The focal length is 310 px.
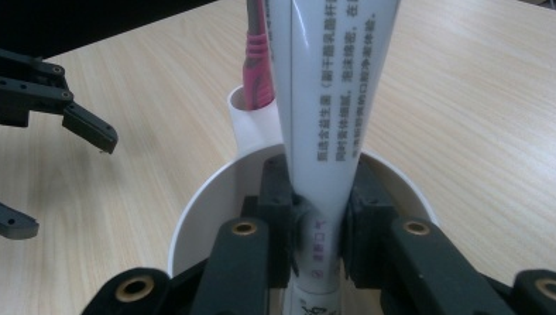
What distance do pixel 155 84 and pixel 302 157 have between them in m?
0.30

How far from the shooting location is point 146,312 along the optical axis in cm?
5.0

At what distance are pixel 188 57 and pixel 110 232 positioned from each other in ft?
0.73

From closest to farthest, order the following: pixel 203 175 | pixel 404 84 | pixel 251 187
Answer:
pixel 251 187 < pixel 203 175 < pixel 404 84

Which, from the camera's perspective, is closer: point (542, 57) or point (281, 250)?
point (281, 250)

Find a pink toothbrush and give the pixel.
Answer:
(257,67)

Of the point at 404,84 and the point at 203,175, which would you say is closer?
the point at 203,175

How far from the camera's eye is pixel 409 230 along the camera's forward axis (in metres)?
0.07

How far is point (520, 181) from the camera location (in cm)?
19.9

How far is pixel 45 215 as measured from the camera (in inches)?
9.02

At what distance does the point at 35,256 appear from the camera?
0.678 ft

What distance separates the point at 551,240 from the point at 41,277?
30.9cm

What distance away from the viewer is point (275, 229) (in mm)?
70

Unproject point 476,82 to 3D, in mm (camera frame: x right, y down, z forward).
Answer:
(178, -67, 271)

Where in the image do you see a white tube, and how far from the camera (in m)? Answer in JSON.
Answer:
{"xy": [330, 95], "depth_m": 0.061}

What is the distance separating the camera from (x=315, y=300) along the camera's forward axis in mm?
79

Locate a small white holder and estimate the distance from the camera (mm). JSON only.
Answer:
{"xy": [249, 127], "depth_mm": 101}

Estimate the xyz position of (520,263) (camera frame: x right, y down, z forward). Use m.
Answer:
(0.133, 0.058, 0.165)

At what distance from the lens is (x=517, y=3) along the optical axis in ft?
1.17

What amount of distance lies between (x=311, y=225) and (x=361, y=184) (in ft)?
0.06
